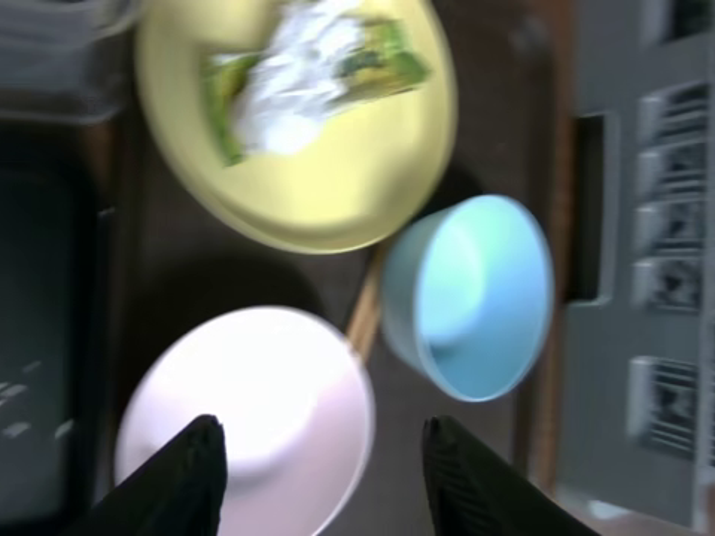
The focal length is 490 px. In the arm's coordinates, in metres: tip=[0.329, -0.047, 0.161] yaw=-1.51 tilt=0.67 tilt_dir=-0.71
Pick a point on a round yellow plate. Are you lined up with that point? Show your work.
Round yellow plate: at (315, 201)
Going straight down, the gripper lands at: (177, 350)
Error right in the image ≈ 0.087 m
Error up in the image ≈ 0.074 m
Image right, in the arm's axes = (cos(yaw), sin(yaw)) = (cos(-1.51), sin(-1.51)) = (0.061, -0.998)
Image up, in the arm's axes = (-sin(yaw), cos(yaw)) = (0.998, 0.061)
Move = error right * image right + error up * image up = 0.087 * (0.061, -0.998) + 0.074 * (0.998, 0.061) = (0.079, -0.082) m
Target = tip + move = (0.329, -0.047) + (0.079, -0.082) = (0.408, -0.129) m
Distance to move = sqrt(0.079^2 + (-0.082)^2) = 0.114 m
Lined up (within 0.02 m)? 0.114 >= 0.02, so no
